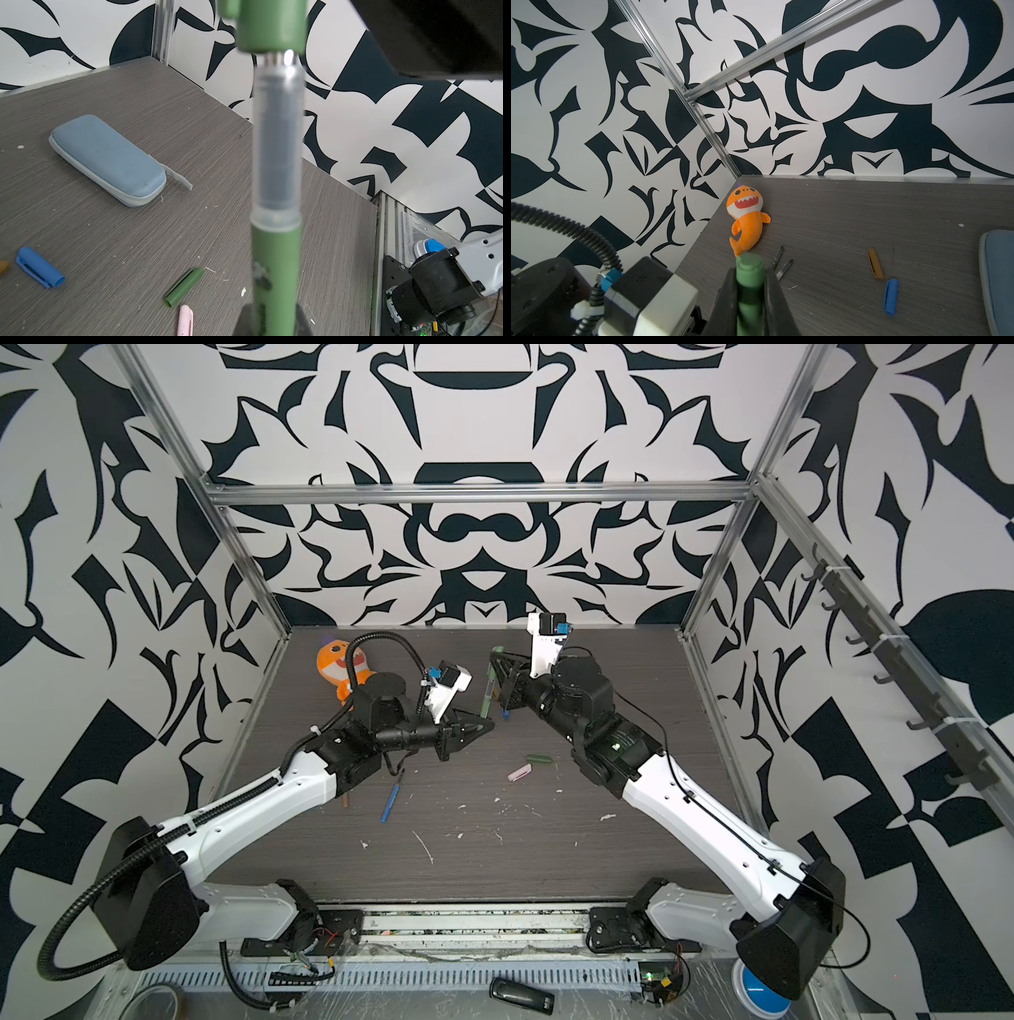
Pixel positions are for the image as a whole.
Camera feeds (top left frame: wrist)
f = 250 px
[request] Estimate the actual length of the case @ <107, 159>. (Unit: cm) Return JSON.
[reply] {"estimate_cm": 17.8}
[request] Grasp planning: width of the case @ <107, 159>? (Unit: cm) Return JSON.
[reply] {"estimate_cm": 8.0}
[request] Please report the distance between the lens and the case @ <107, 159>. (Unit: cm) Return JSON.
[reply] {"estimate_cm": 37.0}
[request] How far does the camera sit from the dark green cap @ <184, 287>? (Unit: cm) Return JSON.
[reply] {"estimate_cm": 32.7}
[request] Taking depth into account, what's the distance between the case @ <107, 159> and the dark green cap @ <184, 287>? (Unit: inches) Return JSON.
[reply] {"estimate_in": 8.2}
